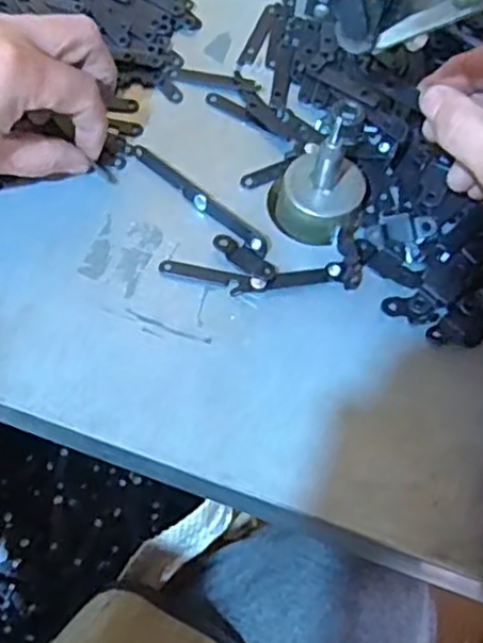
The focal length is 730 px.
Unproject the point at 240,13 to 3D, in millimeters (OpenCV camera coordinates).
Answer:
(-1, -186, 432)

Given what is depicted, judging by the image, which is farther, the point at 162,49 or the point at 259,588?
the point at 259,588

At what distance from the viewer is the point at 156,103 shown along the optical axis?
398 mm

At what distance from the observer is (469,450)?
32.2 centimetres

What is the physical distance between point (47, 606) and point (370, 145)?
0.442 m

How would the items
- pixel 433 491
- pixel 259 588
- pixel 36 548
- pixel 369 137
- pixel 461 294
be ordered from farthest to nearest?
1. pixel 36 548
2. pixel 259 588
3. pixel 369 137
4. pixel 461 294
5. pixel 433 491

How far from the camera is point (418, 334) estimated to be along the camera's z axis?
13.50 inches

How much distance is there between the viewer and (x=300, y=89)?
0.405 meters

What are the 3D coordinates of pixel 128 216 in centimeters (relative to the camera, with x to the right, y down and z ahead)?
(-5.7, -5.3, 36.3)

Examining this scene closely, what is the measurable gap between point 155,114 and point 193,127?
0.023 meters

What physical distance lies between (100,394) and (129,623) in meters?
0.194

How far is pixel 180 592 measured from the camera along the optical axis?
501 millimetres

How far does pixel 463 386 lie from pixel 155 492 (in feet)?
1.211

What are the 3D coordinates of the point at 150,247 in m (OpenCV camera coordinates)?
(-0.045, -0.037, 0.356)

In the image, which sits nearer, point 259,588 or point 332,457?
point 332,457

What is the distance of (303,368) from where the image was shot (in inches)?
13.21

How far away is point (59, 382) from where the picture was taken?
1.062 feet

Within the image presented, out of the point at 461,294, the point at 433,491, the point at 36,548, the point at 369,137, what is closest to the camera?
the point at 433,491

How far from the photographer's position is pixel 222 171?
0.378 meters

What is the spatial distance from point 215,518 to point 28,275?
0.235 meters

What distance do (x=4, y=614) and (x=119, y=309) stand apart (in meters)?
0.365

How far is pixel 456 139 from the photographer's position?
0.300 m

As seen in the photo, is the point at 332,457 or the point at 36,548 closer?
the point at 332,457
